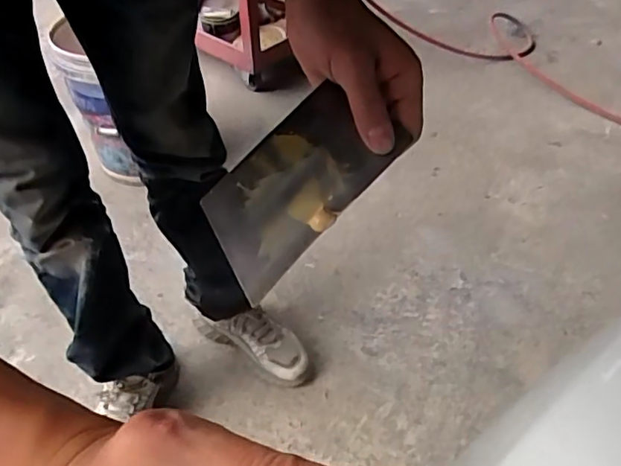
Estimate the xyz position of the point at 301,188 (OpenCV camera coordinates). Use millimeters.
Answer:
(-6, -27, 338)

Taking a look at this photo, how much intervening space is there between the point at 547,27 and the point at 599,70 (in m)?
0.333

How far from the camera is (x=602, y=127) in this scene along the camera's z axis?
1.475 meters

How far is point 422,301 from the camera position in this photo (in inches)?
43.40

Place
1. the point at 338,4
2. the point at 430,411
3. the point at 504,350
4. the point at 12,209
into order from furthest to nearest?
the point at 504,350
the point at 430,411
the point at 12,209
the point at 338,4

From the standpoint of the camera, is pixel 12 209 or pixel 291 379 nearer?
pixel 12 209

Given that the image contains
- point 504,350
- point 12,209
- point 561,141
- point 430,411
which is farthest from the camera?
point 561,141

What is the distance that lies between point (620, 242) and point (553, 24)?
1080 millimetres

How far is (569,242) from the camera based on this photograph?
3.944 feet

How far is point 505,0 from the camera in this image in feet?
6.923

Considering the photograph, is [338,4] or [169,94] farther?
[169,94]

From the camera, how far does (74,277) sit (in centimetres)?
75.5

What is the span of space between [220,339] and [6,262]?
541 mm

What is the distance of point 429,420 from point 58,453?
80.2 cm

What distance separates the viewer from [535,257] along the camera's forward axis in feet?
3.846

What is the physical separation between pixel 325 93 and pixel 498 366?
79.7 cm

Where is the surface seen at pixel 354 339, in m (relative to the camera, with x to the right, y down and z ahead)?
(0.083, 0.203, 1.047)

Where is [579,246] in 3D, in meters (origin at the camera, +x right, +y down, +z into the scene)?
(0.586, 0.030, 1.193)

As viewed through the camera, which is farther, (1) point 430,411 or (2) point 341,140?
(1) point 430,411

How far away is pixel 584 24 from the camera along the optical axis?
1.902 metres

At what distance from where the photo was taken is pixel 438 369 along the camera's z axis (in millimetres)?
995

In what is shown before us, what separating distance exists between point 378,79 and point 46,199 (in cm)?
48.0

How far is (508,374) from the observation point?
0.999 m
